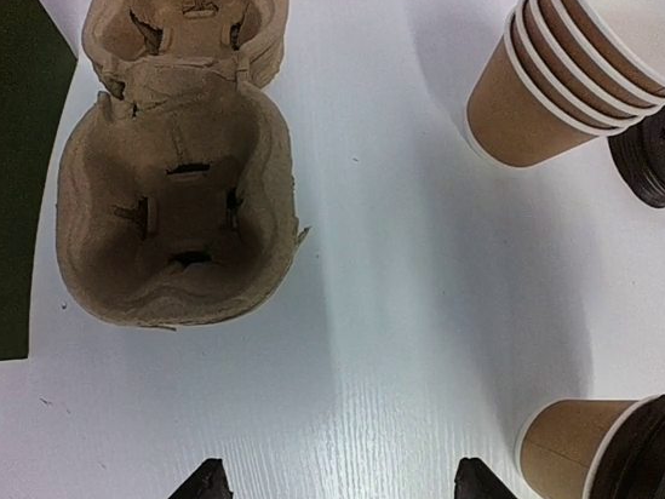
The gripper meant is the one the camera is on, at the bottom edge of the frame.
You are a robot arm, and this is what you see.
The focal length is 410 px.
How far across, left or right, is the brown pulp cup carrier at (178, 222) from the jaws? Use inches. Left by 3.3 in.
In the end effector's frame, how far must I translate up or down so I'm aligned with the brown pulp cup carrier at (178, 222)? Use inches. Up by 1.0 in.
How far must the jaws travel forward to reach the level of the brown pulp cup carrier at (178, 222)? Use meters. 0.121 m.
